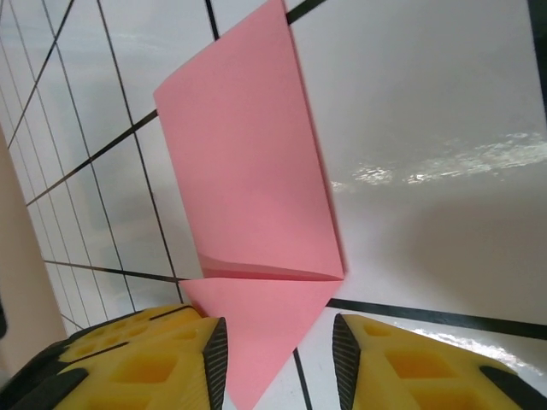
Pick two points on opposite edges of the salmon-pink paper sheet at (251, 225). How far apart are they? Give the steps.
Physical span ≈ 14.7 cm
Opposite edges: (212, 45), (282, 366)
Span in the image = √((282 - 212)² + (366 - 45)²) = 329 px
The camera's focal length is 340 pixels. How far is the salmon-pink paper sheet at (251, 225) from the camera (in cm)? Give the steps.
Depth = focal length × physical span / span in the image = 340 × 14.7 / 329 = 15.2 cm
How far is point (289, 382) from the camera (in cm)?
15.9
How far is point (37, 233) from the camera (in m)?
0.575
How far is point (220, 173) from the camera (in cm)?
15.7
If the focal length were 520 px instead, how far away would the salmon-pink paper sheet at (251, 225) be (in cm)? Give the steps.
Depth = focal length × physical span / span in the image = 520 × 14.7 / 329 = 23.2 cm
